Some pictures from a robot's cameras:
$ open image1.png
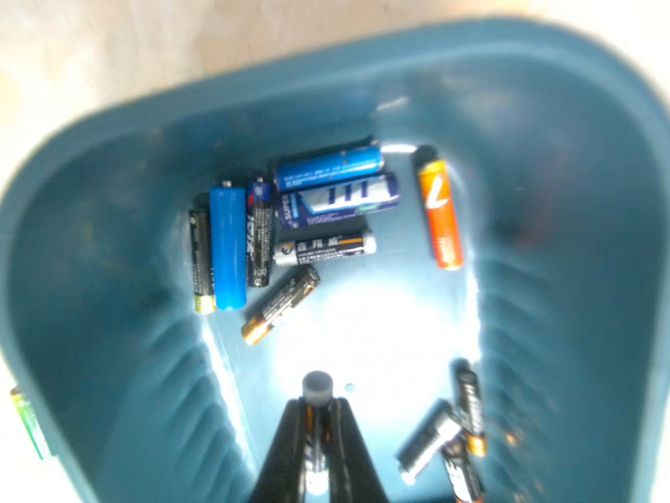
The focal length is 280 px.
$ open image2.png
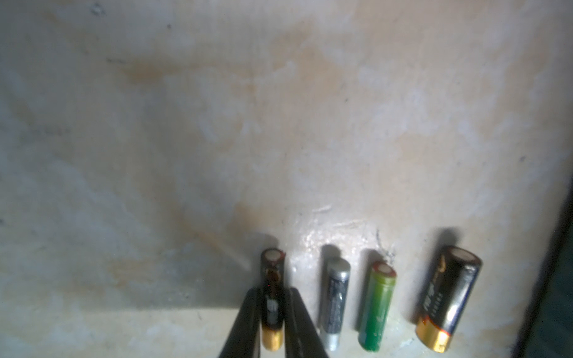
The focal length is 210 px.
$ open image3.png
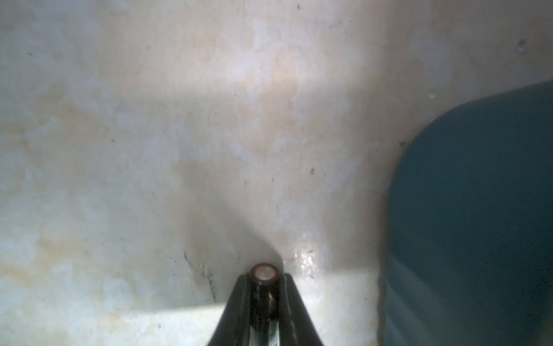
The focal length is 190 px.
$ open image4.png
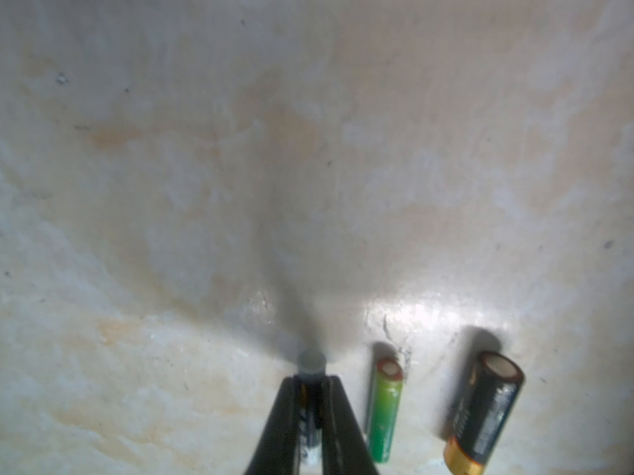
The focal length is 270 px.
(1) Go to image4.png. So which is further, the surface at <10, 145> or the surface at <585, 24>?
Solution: The surface at <10, 145>
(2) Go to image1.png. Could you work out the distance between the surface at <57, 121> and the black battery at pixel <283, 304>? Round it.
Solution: 12 cm
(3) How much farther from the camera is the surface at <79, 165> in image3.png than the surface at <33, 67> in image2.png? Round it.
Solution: 2 cm
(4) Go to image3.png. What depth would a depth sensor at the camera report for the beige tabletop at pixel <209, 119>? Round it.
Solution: 8 cm
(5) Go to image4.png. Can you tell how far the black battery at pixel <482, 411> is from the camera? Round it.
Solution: 9 cm
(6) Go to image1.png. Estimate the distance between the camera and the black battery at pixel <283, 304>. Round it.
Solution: 13 cm
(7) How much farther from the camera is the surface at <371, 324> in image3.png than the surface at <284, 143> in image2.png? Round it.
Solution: 3 cm
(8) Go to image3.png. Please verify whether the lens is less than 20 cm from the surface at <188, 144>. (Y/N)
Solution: Y
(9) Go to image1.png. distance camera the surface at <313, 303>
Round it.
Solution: 13 cm
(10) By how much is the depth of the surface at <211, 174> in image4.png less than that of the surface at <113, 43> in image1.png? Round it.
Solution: 2 cm
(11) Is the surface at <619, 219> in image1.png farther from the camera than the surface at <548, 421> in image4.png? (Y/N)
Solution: N
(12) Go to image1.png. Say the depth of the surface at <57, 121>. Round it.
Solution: 11 cm
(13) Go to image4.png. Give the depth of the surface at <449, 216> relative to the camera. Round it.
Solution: 8 cm
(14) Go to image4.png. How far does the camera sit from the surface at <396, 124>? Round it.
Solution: 7 cm
